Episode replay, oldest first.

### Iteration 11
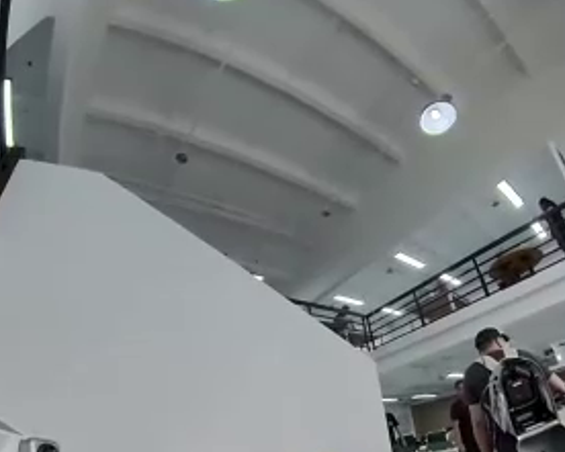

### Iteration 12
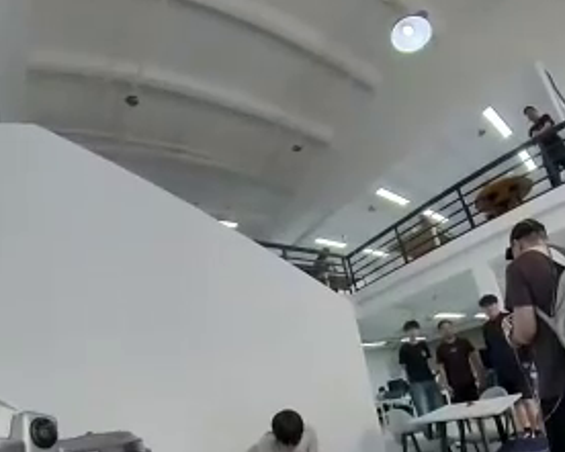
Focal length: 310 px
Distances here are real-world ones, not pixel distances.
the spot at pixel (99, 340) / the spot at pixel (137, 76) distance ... 342 centimeters
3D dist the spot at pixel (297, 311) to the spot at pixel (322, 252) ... 280 centimeters
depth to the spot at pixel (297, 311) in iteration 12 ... 251 centimeters
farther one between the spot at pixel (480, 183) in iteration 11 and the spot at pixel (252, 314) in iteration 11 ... the spot at pixel (480, 183) in iteration 11
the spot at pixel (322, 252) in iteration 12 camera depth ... 524 centimeters
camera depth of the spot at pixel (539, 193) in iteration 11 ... 431 centimeters
